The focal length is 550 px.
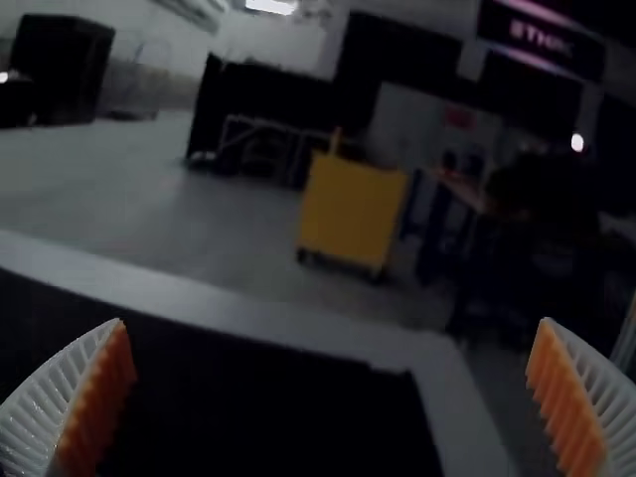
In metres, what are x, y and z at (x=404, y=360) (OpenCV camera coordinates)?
(0.151, 0.210, 1.024)

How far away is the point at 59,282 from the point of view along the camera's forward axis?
0.967 meters

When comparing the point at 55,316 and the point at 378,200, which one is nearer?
the point at 55,316

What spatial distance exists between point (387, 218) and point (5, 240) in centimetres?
301.3

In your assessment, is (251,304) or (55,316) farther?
(251,304)

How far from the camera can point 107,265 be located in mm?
1135

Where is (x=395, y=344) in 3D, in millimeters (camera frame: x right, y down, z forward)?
(140, 190, 1095)

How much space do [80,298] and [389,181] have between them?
309.9 centimetres

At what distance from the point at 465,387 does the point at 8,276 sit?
896mm

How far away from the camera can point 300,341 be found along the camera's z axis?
100.4cm

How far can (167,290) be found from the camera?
1.087m

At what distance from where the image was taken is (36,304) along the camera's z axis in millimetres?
825

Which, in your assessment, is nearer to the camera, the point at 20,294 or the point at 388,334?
the point at 20,294

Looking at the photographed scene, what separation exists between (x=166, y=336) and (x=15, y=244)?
1.760ft

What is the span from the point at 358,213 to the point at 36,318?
320.1 cm

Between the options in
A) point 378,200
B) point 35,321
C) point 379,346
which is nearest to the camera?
point 35,321

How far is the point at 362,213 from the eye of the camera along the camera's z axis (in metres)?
3.873

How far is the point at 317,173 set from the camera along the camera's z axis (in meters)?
3.881

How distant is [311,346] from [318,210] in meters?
2.969

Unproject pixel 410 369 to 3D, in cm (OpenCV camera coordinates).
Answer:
(15.7, 22.0, 98.7)

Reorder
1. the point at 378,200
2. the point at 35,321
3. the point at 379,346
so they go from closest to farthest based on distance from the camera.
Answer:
the point at 35,321
the point at 379,346
the point at 378,200

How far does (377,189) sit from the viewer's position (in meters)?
3.830

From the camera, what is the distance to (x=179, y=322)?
928 mm
